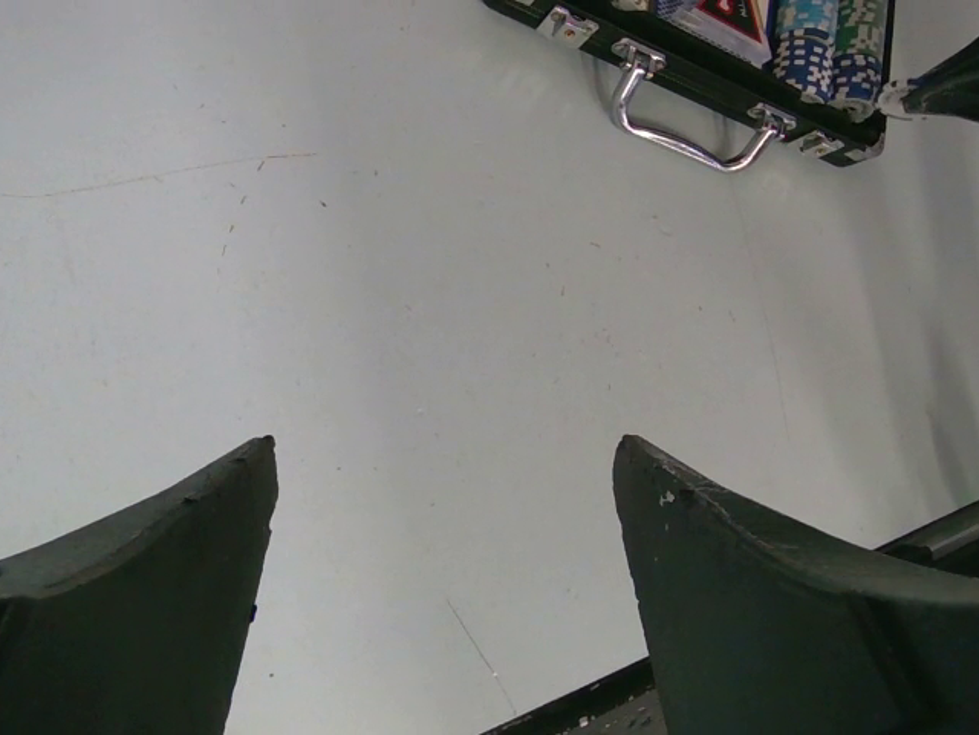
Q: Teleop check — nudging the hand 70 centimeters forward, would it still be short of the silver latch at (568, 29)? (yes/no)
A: no
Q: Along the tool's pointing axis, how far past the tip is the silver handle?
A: 29.3 centimeters
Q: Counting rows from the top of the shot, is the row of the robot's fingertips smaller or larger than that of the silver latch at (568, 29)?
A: larger
